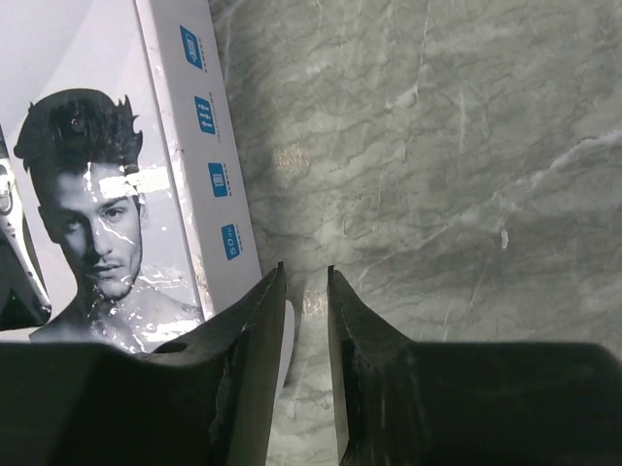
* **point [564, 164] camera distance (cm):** 17.6
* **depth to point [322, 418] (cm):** 22.0
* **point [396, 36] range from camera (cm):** 18.2
